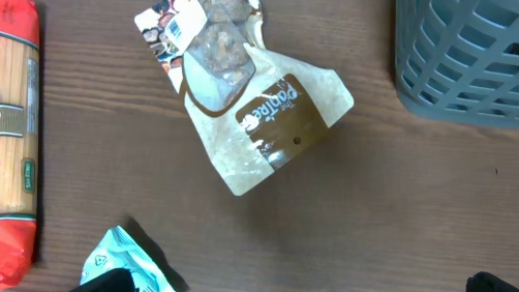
Could a small rightward step, from the camera's view, help line the gripper up with the red spaghetti packet at (4,29)?
no
Does the brown-and-white snack packet at (266,101) sit sideways between the red spaghetti packet at (4,29) and the image's left edge?
no
